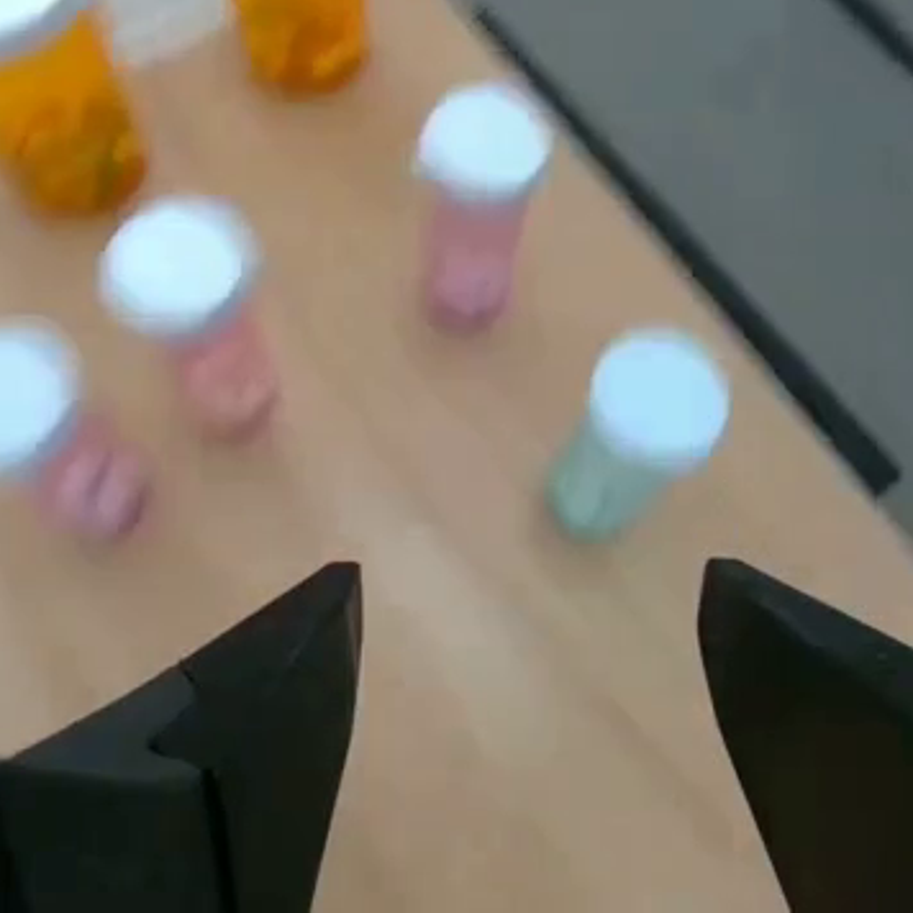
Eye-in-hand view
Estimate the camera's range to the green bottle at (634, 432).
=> 15.6 centimeters from the camera.
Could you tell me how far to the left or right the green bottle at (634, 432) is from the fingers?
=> Around 2.2 centimeters right.
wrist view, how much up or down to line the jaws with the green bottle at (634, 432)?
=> Target offset 0.5 centimeters up.
